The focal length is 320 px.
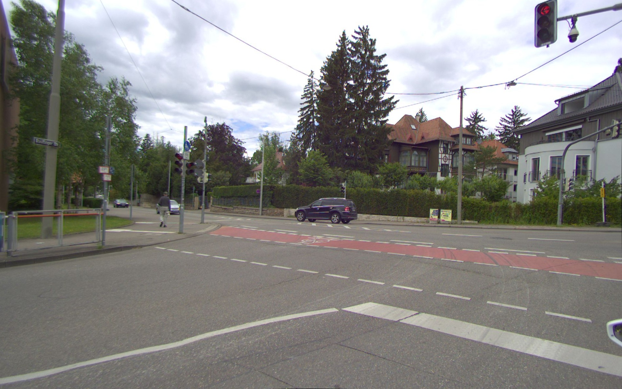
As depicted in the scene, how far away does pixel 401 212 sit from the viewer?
27.4 m

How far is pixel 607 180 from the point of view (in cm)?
2644

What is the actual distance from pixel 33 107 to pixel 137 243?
45.0ft

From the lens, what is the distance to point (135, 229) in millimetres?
13165

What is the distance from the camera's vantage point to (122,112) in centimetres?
2059

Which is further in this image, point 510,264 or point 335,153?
point 335,153

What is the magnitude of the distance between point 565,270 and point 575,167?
31372mm

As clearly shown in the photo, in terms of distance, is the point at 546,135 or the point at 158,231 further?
the point at 546,135

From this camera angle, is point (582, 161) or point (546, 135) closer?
point (582, 161)

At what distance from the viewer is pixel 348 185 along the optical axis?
35.8m

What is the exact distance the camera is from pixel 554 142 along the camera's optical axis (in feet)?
103

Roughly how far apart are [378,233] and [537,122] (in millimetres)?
33385

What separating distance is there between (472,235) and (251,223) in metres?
11.0

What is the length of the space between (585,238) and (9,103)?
31.9 metres

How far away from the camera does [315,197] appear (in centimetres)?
3162

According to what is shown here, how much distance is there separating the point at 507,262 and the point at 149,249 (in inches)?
370

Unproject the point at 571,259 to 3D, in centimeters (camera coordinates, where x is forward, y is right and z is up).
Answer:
(788, 638, -149)

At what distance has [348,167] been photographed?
41.8m

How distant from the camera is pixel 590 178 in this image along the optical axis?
2717cm

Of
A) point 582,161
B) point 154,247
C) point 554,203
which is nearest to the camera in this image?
point 154,247

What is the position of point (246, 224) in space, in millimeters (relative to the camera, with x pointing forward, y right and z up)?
(16579, -3505, -1400)

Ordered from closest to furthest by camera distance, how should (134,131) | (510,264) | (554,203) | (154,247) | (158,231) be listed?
(510,264)
(154,247)
(158,231)
(134,131)
(554,203)

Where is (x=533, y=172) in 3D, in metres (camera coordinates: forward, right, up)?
(33.14, 22.88, 2.47)
